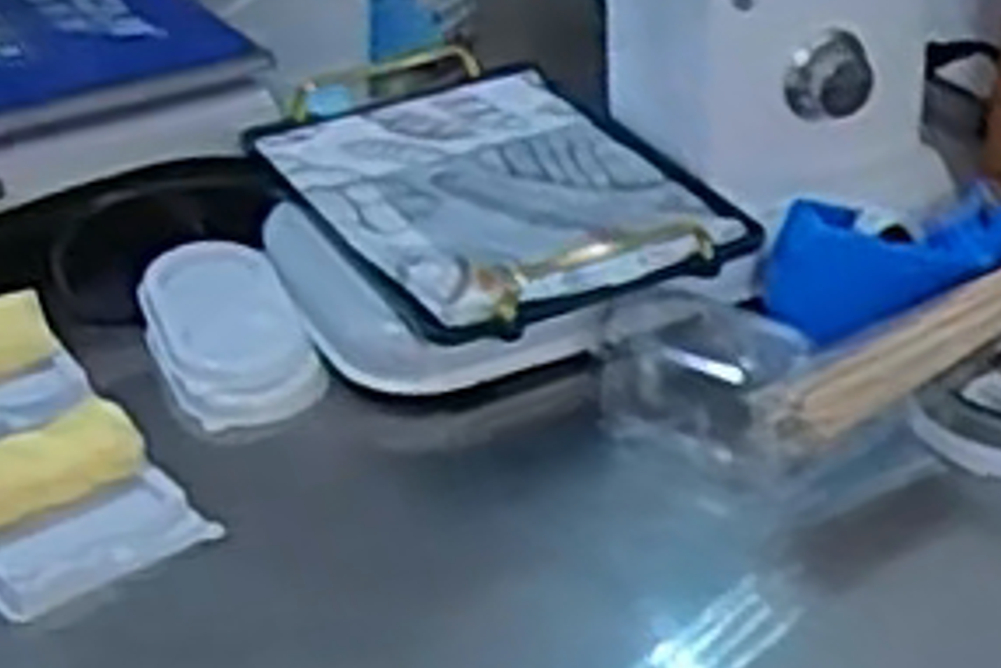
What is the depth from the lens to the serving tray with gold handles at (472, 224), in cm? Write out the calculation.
Edges: (246, 137), (760, 243)
Actual size across the line of sight ~ 32.5 cm
Apparent size = sqrt((760 - 246)**2 + (243 - 137)**2) = 525 px
Focal length ~ 1980 px
Distance = focal length * actual size / apparent size = 1980 * 32.5 / 525 = 122.6 cm
